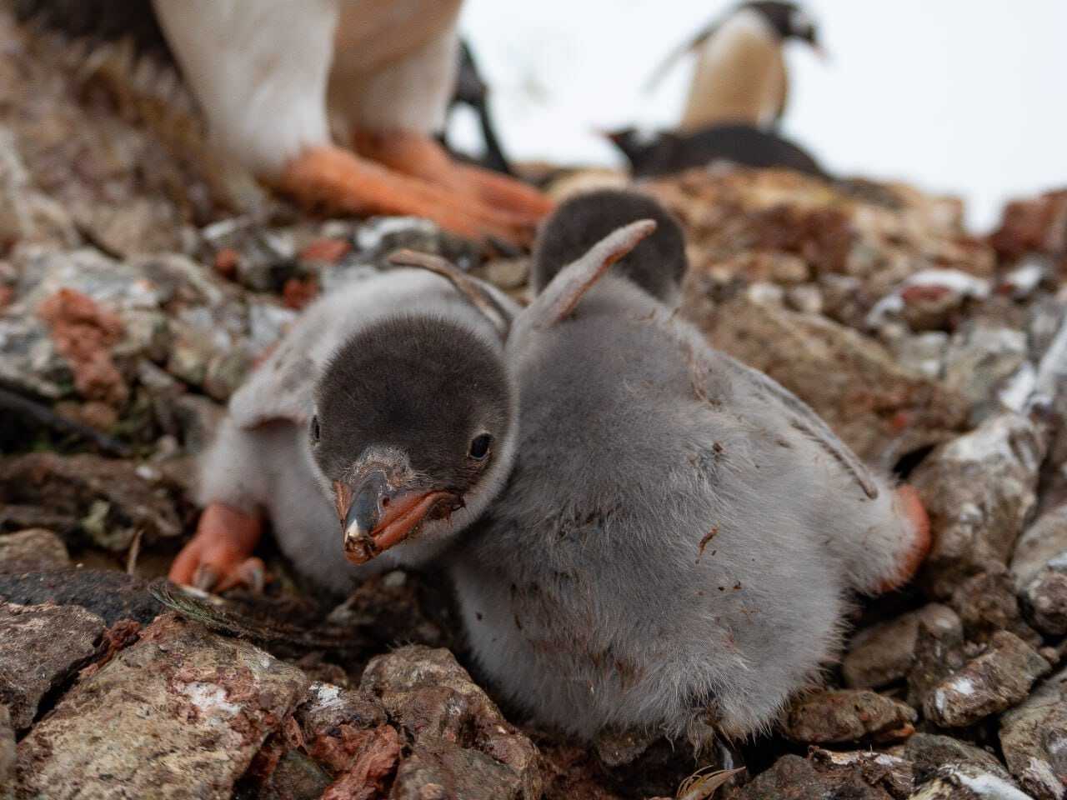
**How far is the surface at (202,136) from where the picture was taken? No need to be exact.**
62 cm.

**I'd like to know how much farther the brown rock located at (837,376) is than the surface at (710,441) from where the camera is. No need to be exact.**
9 cm.

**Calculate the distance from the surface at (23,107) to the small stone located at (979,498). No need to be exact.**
37 cm.

